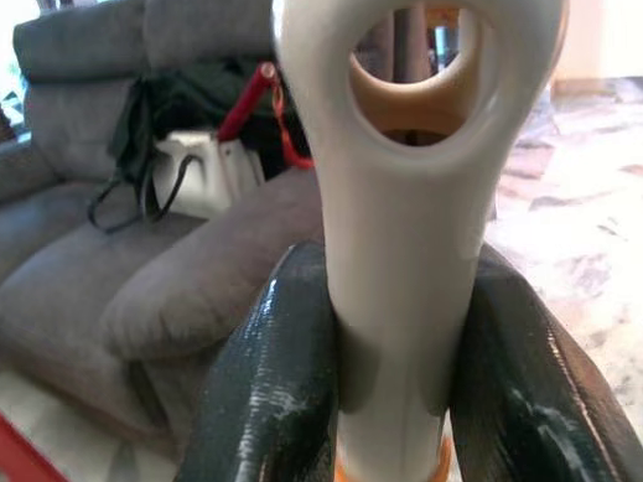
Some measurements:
With the point at (410,280) as zero, what's the depth of the point at (60,301)? Round it. Use a full sentence.
Along the optical axis, the point at (60,301) lies beyond the point at (410,280) by 86 cm.
camera to the point at (252,156) distance pls
Round it. Use a full sentence.
Measured from the camera, the point at (252,156) is 101 cm away.
Need depth of the point at (78,336) from the camera. Round it. Use a full sentence.
The point at (78,336) has a depth from the camera of 87 cm.
depth of the point at (254,167)
Round it. Use a full sentence.
The distance between the lens and the point at (254,167) is 103 cm.
